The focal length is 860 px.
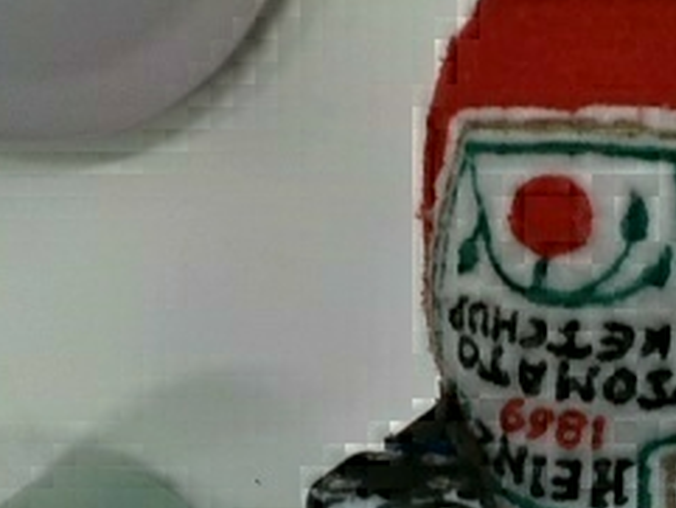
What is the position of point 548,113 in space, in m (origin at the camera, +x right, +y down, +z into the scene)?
(0.029, -0.019, 0.117)

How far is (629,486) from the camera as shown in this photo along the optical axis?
128 mm

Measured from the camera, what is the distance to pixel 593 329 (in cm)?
12.2

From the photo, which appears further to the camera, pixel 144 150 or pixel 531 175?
pixel 144 150

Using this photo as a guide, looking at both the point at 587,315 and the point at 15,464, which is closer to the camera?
the point at 587,315

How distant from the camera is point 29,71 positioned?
1.320 ft

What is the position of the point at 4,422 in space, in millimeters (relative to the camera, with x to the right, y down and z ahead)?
(-140, 71, 383)

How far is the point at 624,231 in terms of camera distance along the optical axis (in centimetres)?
11.7

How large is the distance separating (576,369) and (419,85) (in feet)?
0.90

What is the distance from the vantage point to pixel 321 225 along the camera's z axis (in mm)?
383

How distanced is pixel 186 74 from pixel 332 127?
2.65 inches

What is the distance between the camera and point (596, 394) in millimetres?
124

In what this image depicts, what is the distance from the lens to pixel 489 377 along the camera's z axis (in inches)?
5.08

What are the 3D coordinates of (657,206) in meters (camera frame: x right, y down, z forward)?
(0.044, -0.007, 0.116)

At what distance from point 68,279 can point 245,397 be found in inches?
3.62

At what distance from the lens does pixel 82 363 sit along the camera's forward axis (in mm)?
383

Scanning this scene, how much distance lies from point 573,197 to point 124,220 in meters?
0.30

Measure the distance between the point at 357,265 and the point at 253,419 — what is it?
79 mm

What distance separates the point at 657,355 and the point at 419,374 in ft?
0.81

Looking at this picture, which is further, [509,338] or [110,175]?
[110,175]

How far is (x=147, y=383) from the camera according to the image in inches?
14.89
